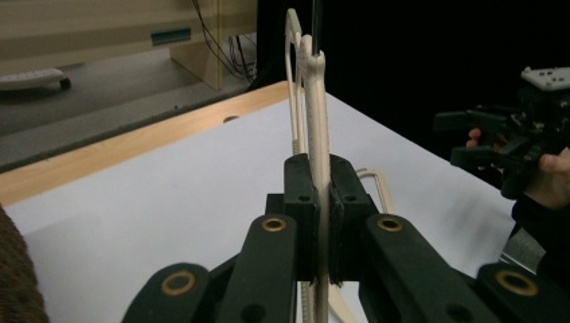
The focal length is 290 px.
The 3D distance between the point at 527,94 and the point at 100,194 comes to 0.57 m.
Along the camera's viewing axis, the point at 412,197 is 0.49 m out.
A string stretched from the point at 246,43 to the point at 61,73 would measure 1.07 m.
